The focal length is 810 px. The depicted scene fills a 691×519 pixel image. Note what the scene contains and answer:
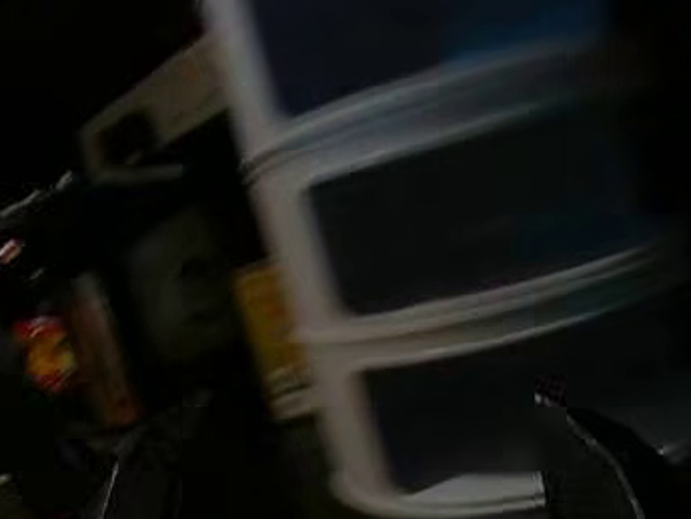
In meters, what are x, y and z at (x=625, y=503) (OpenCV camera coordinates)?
(0.029, 0.025, 0.083)

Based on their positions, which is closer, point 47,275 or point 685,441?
point 685,441

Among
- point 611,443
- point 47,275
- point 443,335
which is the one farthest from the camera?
point 47,275

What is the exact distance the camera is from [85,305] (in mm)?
687

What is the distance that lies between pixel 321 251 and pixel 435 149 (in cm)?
8.1

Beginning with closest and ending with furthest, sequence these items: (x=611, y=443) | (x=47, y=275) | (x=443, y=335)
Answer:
(x=611, y=443) < (x=443, y=335) < (x=47, y=275)

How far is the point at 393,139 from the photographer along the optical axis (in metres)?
0.41

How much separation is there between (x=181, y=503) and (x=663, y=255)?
0.39 metres

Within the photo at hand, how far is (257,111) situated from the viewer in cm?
44.9

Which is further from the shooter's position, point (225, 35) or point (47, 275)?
point (47, 275)

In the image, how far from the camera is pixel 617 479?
8.6 cm

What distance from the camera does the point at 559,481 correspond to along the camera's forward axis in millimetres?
101

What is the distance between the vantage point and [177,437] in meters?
0.09

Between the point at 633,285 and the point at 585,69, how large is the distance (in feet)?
0.36

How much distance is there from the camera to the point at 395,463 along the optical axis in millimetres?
437

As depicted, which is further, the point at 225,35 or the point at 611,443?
the point at 225,35

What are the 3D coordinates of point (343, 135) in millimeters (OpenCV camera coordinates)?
(-2, -63, 418)

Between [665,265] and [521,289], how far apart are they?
3.03 inches

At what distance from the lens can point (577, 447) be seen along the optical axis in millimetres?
97

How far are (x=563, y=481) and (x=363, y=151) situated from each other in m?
0.32

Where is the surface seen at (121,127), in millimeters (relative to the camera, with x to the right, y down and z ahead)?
(-289, -170, 1042)

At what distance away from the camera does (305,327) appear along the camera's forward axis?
44.8 cm

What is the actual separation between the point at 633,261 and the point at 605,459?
13.68 inches
